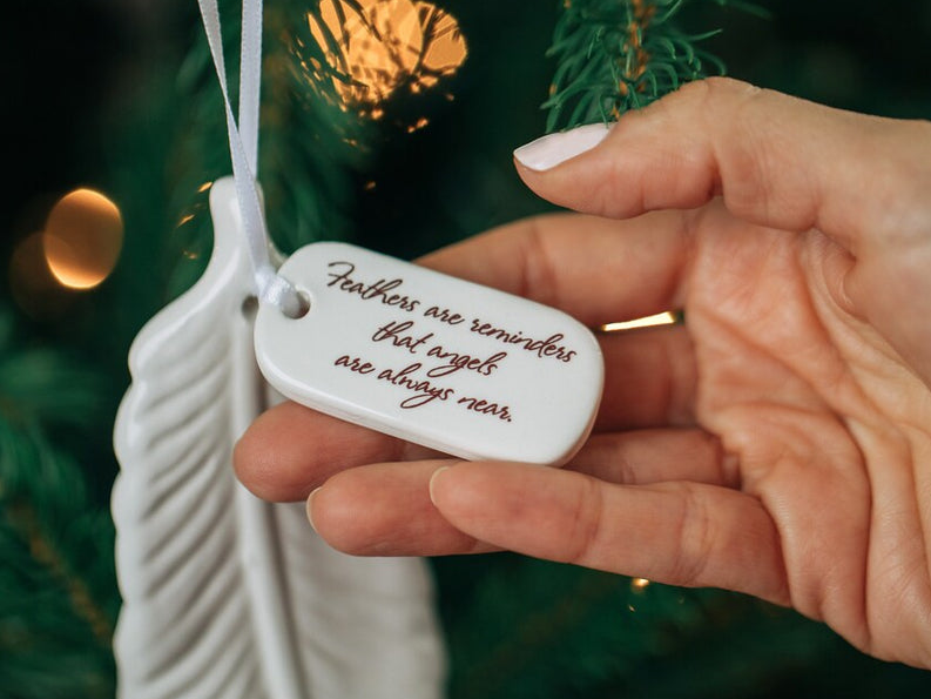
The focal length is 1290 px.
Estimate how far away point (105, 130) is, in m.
0.188
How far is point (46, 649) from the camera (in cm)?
18.2
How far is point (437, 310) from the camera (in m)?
0.182
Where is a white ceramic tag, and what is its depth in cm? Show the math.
Position in the image: (432, 357)
Edges: (262, 309), (598, 405)
Apparent span = √((598 − 262)² + (405 − 309)²) = 349 px
True span ≈ 4.8 cm
Distance from the camera = focal length × true span / apparent span = 1290 × 4.8 / 349 = 17.7 cm
